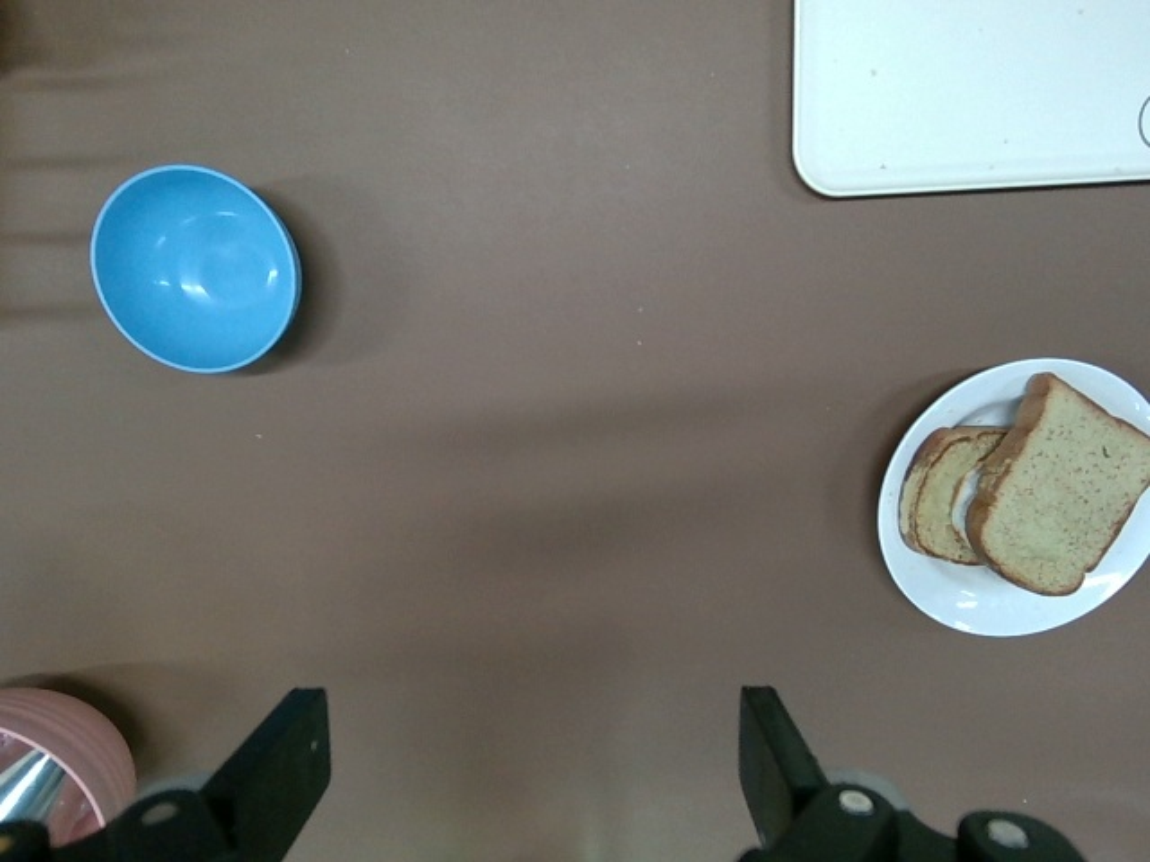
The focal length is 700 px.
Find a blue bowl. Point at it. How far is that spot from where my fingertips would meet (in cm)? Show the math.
Where the fingertips would meet: pixel (537, 701), depth: about 16.4 cm
Blue bowl: pixel (193, 259), depth: about 49.5 cm
Forward = object depth - fingertip depth = 49.5 - 16.4 = 33.1 cm
Right of the fingertips: about -26.8 cm
Down from the fingertips: about -19.1 cm
Straight-line distance = sqrt(forward^2 + right^2 + down^2) = sqrt(33.1^2 + (-26.8)^2 + (-19.1)^2) = 46.7 cm
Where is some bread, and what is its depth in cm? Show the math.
Position in the image: (1064, 480)
Edge pixels: (999, 572), (1103, 410)
Size in the image = sqrt((1103 - 999)^2 + (572 - 410)^2) = 193 px
Actual size: about 13.8 cm
Distance = focal length * actual size / size in the image = 700 * 13.8 / 193 = 50.1 cm
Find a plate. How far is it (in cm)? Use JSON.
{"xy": [973, 600], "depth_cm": 55.7}
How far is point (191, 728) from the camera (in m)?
0.602
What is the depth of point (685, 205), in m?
0.501
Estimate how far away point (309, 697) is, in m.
0.142
